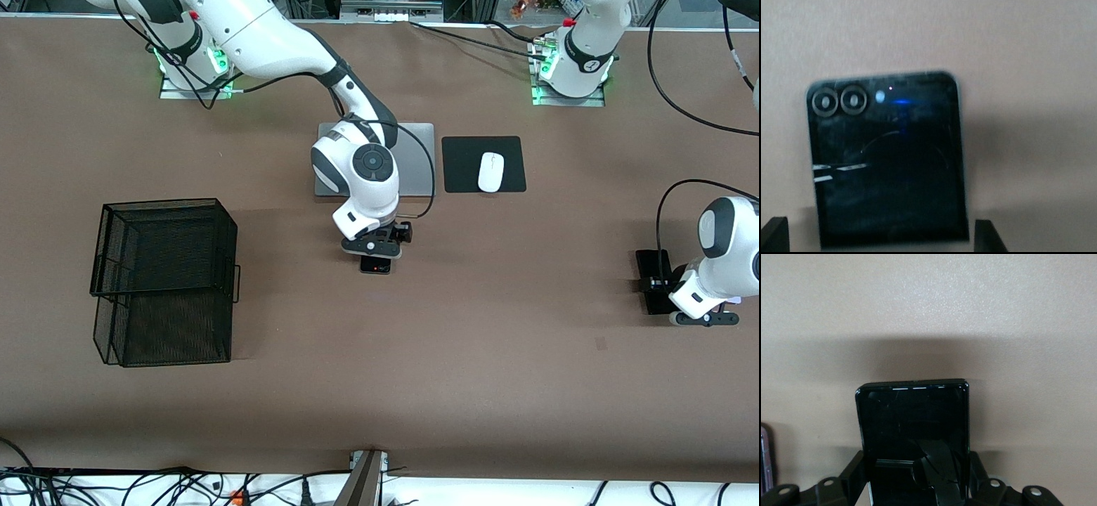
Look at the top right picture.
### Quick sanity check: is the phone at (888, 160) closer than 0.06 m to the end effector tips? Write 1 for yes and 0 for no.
1

